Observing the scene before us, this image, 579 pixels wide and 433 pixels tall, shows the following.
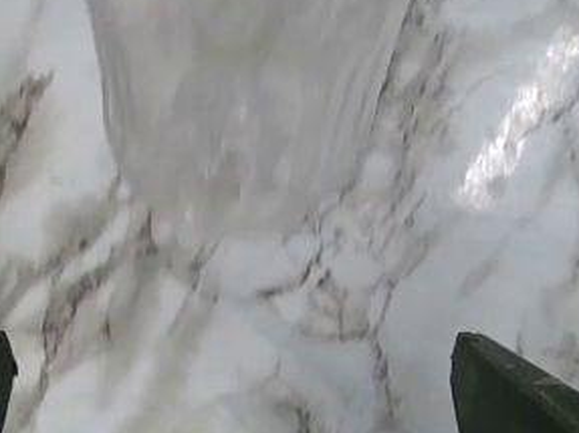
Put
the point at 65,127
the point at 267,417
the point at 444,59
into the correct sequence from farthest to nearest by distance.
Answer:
the point at 65,127 > the point at 444,59 > the point at 267,417

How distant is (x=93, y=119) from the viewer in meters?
0.33

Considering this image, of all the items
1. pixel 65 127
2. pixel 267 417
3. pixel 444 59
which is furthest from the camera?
pixel 65 127

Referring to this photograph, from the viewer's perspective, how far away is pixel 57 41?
1.113 ft

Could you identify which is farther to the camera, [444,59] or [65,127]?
[65,127]

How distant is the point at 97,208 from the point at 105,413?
0.08 metres

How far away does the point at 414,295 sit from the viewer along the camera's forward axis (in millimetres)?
283

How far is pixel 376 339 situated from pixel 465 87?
0.10 meters

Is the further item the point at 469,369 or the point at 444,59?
the point at 444,59

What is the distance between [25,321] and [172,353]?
0.06 meters

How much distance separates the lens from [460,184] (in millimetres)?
291

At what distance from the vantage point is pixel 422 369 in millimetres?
275

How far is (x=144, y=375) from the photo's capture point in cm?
29.1

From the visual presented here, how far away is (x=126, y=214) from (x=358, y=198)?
9.1 centimetres

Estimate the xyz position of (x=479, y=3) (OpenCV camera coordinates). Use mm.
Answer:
(73, -82, 310)

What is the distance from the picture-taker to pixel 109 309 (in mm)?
301

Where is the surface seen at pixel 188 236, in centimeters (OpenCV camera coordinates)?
(-3.9, 0.8, 30.4)

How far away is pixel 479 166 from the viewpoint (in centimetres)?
29.2

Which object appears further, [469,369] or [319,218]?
[319,218]

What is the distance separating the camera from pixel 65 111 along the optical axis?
1.079 feet

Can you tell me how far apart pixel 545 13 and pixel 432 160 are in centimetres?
7.1

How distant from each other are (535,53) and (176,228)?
5.93 inches

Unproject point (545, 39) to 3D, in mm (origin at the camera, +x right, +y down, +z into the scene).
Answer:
(95, -66, 301)
